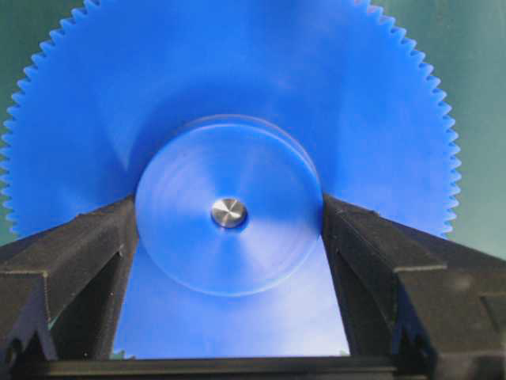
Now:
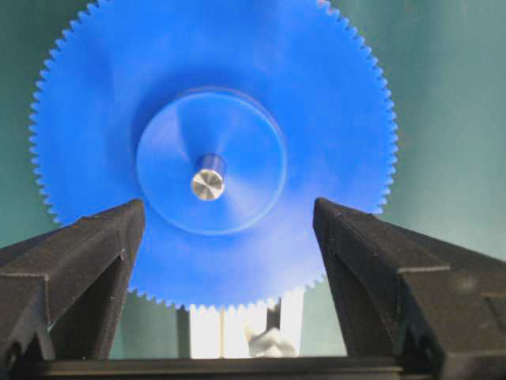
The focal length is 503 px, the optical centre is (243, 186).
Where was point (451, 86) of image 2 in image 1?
[496, 88]
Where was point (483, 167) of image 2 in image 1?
out of view
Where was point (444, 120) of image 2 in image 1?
[487, 126]
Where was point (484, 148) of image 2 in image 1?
out of view
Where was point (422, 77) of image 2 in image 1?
[466, 78]
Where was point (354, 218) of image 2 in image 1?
on the gripper
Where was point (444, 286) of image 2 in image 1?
on the gripper
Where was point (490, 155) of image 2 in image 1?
out of view
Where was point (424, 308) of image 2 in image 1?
on the gripper
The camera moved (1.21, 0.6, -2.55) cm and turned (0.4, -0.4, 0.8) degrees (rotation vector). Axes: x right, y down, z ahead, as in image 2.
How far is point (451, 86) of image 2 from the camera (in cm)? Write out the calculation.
Match in image 1: (496, 88)
Lens distortion: small
Without the rotation = (496, 88) rotated by (-0.4, 0.4, -0.8) degrees = (499, 88)
Disparity in x = 499 − 451 = 48 px
Pixels from centre = 499 − 243 = 256 px
Depth = (focal length × move right − pixels from centre × move ahead) ÷ disparity = (503 × 1.21 − 256 × (-2.55)) ÷ 48 = (608.63 − (-652.8)) ÷ 48 = 1261.43 ÷ 48 = 26.3 cm
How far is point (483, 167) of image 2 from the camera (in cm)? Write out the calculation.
Match in image 1: out of view, so can't triangulate
Depth by eye ≈ 27.1 cm
